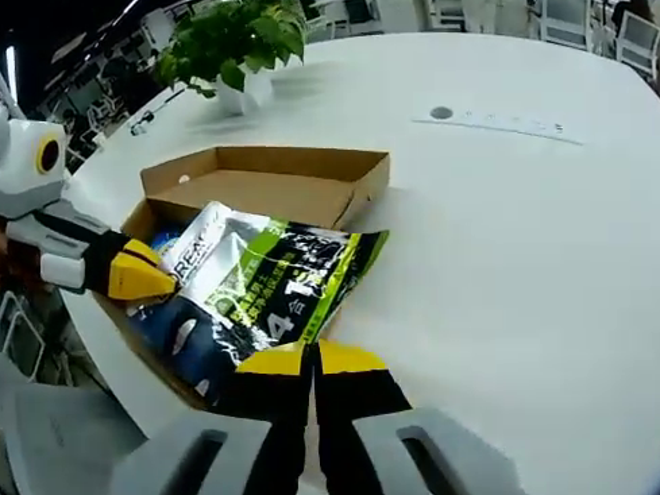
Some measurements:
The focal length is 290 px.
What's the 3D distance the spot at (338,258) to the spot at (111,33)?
A straight line from the spot at (338,258) to the spot at (111,33) would be 280.2 inches long.
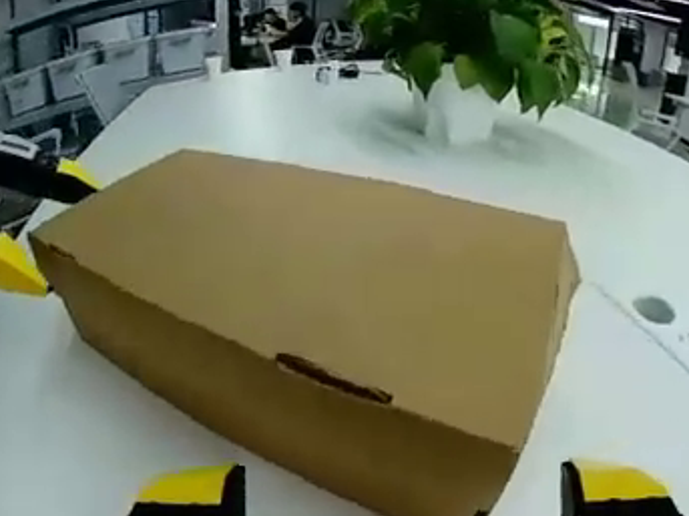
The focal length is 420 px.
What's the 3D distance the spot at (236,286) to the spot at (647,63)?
A straight line from the spot at (236,286) to the spot at (647,63) would be 252.3 inches long.
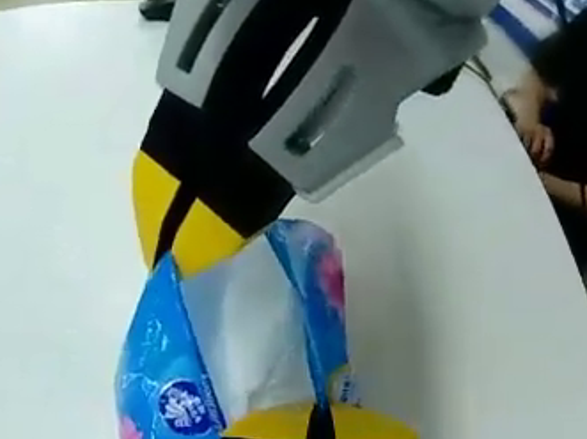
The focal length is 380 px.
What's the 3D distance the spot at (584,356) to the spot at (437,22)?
A straight line from the spot at (584,356) to the spot at (437,22) would be 10.7 inches long.
